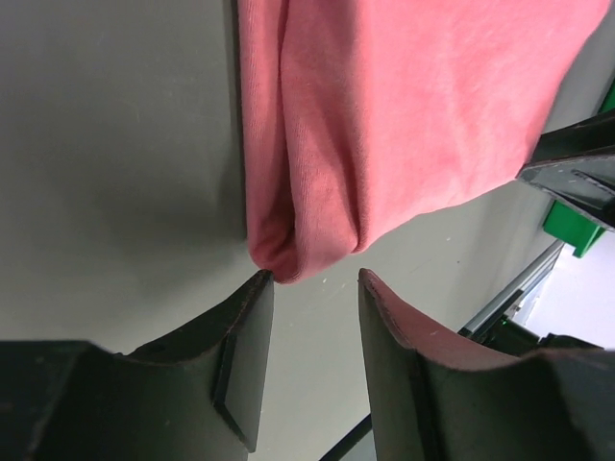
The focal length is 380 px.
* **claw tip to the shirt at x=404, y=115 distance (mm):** 81
